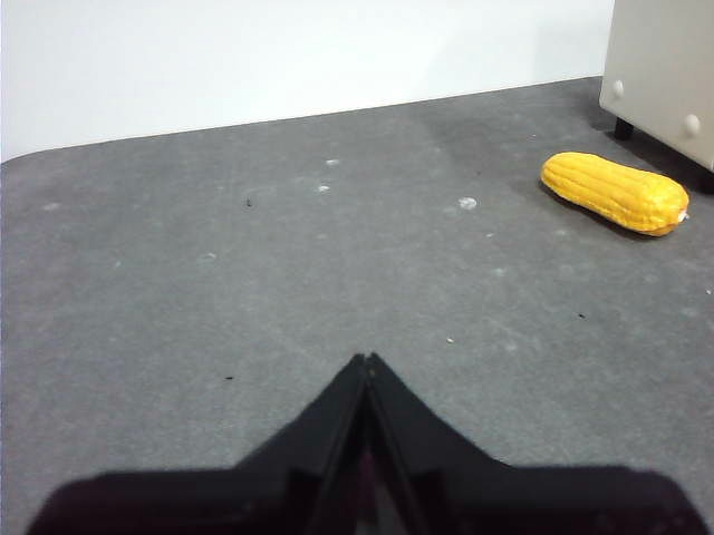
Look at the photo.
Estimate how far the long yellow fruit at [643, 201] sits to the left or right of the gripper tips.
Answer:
Roughly 20 centimetres to the right for the long yellow fruit at [643, 201].
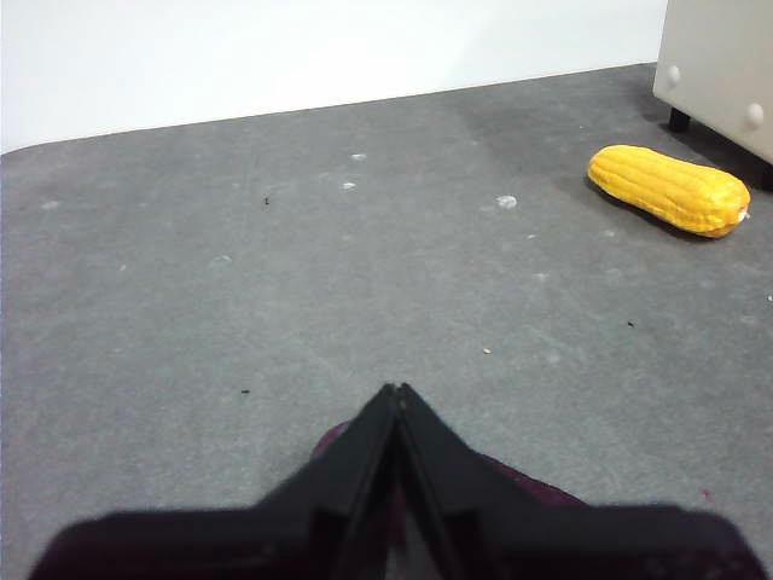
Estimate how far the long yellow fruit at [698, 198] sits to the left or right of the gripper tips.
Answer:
Roughly 20 centimetres to the right for the long yellow fruit at [698, 198].
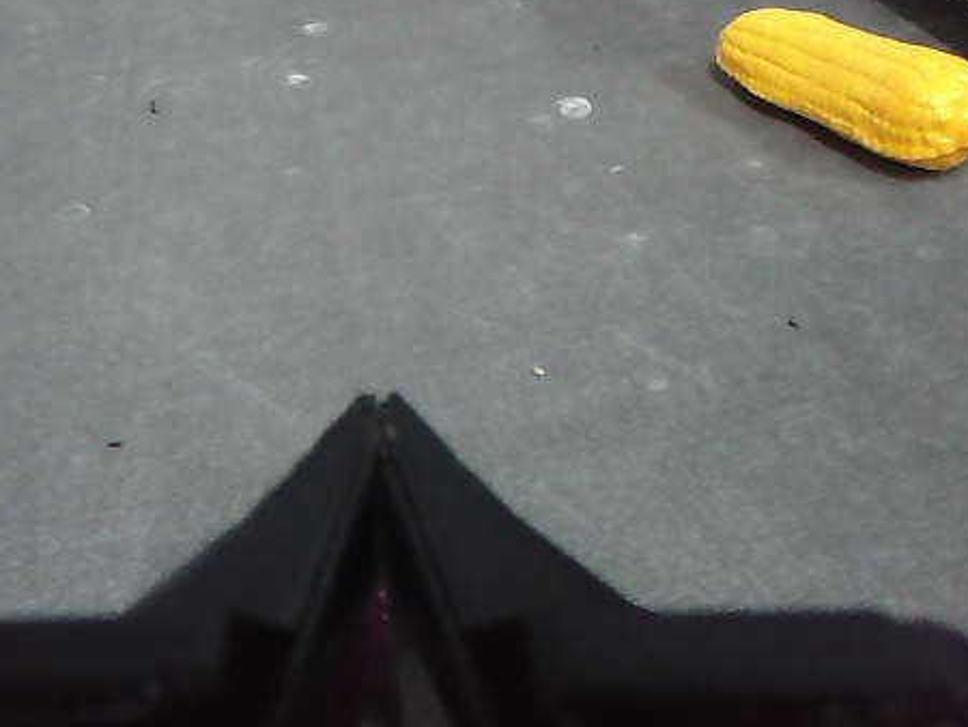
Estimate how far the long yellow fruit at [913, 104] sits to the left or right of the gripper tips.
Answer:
Roughly 20 centimetres to the right for the long yellow fruit at [913, 104].
